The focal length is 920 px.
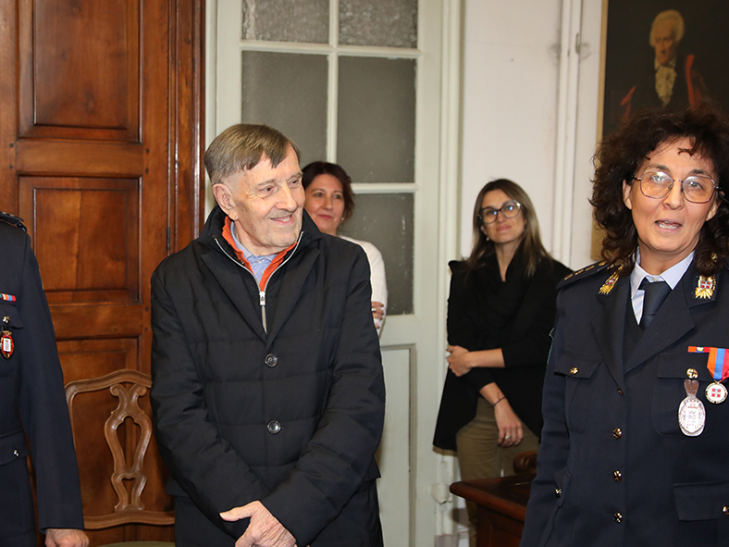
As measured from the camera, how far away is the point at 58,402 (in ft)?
6.89

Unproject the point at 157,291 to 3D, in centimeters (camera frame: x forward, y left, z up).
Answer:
(207, 47, -4)

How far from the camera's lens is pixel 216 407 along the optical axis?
1971 mm

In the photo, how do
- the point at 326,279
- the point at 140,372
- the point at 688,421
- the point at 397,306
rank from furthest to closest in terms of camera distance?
the point at 397,306, the point at 140,372, the point at 326,279, the point at 688,421

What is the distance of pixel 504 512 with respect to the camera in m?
2.52

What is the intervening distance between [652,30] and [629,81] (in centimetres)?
23

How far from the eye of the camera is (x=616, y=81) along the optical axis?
4.11 m

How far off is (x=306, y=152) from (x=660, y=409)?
7.64 ft

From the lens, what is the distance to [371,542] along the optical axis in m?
2.03

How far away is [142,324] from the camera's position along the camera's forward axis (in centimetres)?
340

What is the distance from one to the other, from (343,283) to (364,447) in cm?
37

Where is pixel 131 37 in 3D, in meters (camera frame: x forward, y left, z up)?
(3.37, 0.86, 0.87)

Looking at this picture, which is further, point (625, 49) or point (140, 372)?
point (625, 49)

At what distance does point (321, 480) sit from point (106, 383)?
1.56 metres

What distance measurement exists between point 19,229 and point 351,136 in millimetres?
1924

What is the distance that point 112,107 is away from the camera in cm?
335

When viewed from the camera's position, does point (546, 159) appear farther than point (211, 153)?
Yes

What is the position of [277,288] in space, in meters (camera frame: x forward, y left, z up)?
(2.04, 0.20, -0.03)

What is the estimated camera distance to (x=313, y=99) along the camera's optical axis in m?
3.80

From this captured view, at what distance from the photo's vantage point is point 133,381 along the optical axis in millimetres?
3236

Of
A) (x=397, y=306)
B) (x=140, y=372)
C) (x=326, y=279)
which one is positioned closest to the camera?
(x=326, y=279)

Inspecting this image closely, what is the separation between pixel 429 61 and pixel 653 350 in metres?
2.43

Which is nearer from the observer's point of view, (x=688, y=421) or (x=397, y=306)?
(x=688, y=421)
